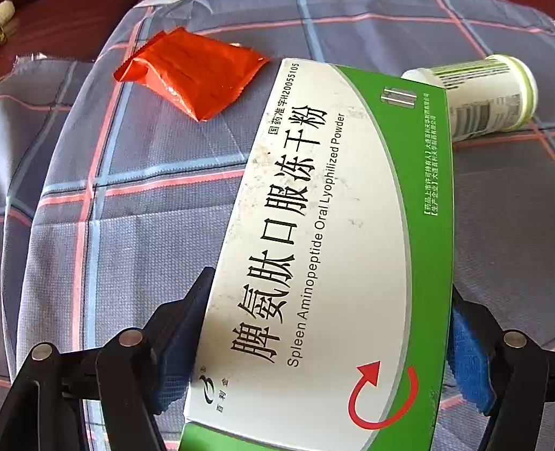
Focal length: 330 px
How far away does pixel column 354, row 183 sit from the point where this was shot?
10.3 centimeters
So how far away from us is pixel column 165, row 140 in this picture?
21.2 centimeters
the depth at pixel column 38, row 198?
24.1 centimeters
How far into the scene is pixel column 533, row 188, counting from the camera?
17.6 centimeters
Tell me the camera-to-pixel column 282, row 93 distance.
11.9 centimeters
